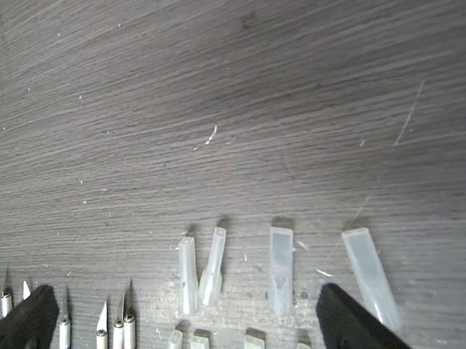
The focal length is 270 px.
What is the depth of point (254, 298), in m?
0.157
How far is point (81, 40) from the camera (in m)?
0.193
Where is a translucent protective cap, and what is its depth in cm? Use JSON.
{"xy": [210, 286], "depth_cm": 16.5}
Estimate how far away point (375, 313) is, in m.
0.130
